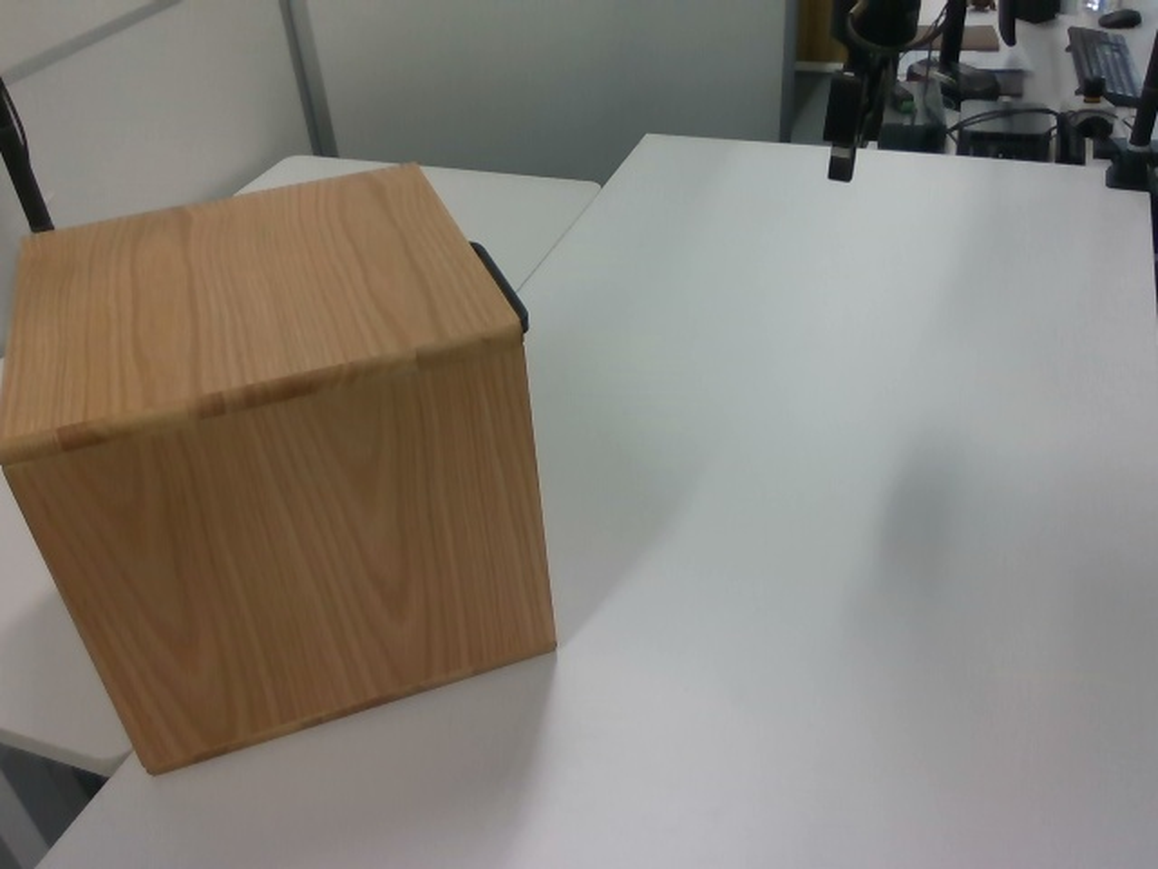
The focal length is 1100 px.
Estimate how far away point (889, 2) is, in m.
0.907
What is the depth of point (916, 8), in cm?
92.3
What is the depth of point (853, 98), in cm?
93.0
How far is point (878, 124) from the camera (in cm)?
105.1
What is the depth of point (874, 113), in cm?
104.6
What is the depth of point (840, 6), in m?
0.930
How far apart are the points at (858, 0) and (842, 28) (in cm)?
2.8
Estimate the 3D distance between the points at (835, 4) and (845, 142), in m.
0.115
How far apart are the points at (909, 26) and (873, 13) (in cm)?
3.7
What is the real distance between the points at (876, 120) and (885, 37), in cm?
13.2
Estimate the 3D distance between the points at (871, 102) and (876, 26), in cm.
6.5
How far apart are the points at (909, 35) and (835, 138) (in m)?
0.102
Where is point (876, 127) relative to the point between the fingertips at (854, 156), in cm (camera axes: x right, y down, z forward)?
2.5, -3.2, 1.9
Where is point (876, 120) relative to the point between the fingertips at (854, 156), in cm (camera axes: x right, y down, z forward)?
2.4, -3.8, 1.5
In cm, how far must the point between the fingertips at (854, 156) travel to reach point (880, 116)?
5.0
